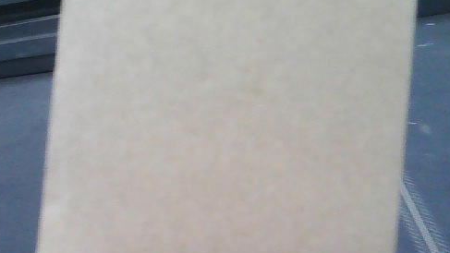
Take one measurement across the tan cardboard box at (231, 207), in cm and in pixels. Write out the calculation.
Physical size ≈ 5.7 cm
Endpoints: (42, 191), (396, 222)
Size in the image = √((396 - 42)² + (222 - 191)²) = 355 px
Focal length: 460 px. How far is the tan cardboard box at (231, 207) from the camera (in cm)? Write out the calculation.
Depth = focal length × physical size / size in the image = 460 × 5.7 / 355 = 7.4 cm
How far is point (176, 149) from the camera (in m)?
0.074
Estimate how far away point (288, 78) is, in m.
0.073
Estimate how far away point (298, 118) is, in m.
0.072
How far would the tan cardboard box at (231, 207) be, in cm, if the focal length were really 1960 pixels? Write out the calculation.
Depth = focal length × physical size / size in the image = 1960 × 5.7 / 355 = 31.5 cm
